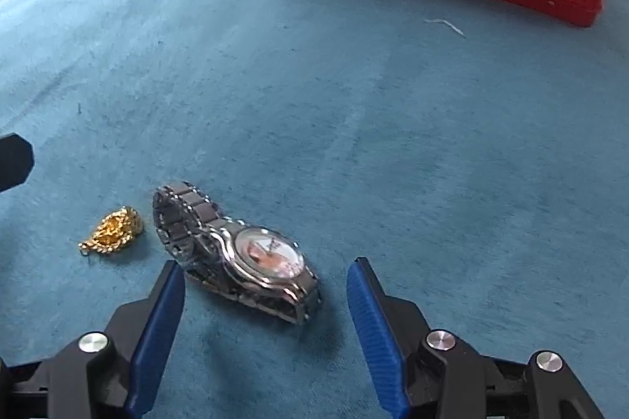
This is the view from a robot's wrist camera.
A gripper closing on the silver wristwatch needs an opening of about 2.6 cm.
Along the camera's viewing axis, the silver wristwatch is 11.8 cm out.
